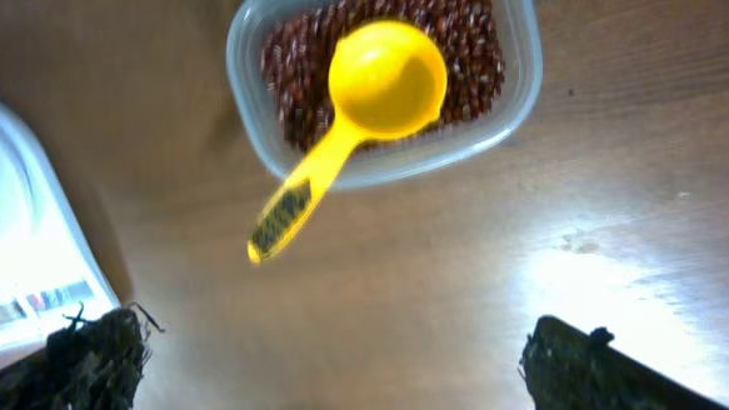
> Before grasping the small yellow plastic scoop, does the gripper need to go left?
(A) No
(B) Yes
A
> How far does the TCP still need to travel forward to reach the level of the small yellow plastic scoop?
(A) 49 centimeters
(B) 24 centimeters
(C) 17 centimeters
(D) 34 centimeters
C
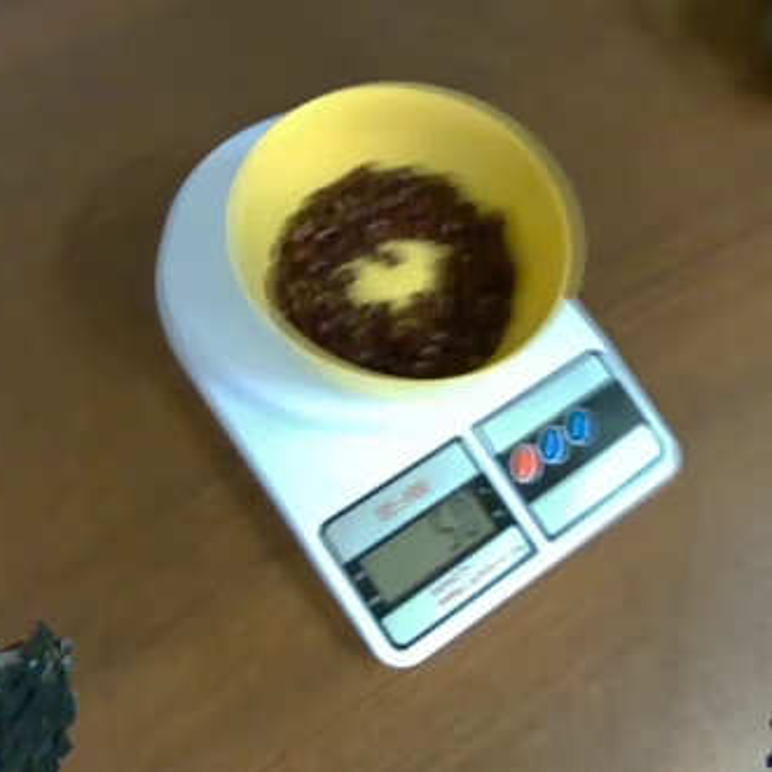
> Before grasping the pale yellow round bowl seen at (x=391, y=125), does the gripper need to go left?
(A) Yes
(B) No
A
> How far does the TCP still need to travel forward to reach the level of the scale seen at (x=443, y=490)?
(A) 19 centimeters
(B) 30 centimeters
A
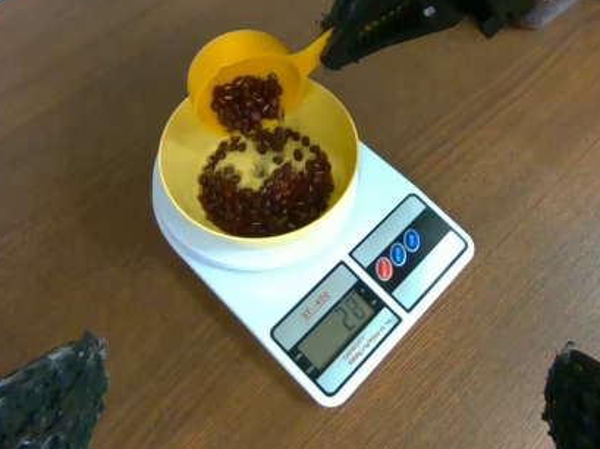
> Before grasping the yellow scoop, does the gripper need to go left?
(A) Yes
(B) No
A
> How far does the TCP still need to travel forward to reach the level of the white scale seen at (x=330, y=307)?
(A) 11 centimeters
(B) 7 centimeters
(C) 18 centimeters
C
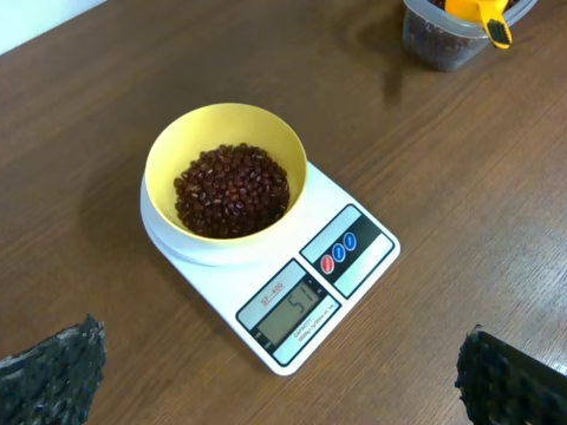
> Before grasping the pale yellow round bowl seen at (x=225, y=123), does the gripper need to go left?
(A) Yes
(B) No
A
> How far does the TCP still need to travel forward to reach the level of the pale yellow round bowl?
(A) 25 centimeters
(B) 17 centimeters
A
